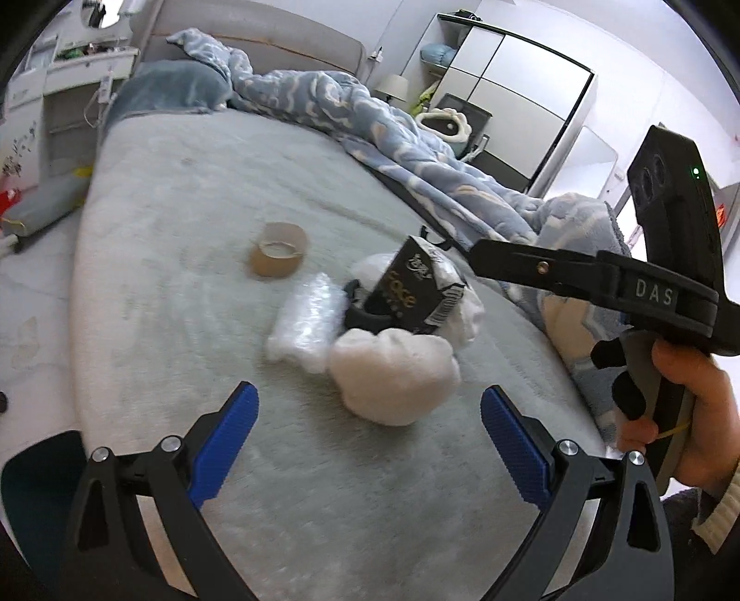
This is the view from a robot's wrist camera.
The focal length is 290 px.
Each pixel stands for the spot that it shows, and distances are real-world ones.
1. Distance between pixel column 507, row 431 and pixel column 301, row 430 please
Roughly is fine.
10cm
2. how far between pixel column 427, row 86 and pixel column 343, row 248
Roughly is fine.
291cm
3. Work out how far pixel column 343, row 248 is from the camera's viewpoint. Roughly is fine.
29cm
4. Need to know the nearer one: pixel column 507, row 431 or pixel column 338, row 399.
pixel column 507, row 431
5. Estimate how far from the lens pixel column 435, row 458 is. Roughly is fine.
15cm
6. Need depth of pixel column 427, row 86 from the camera. Roughly is fine.
217cm
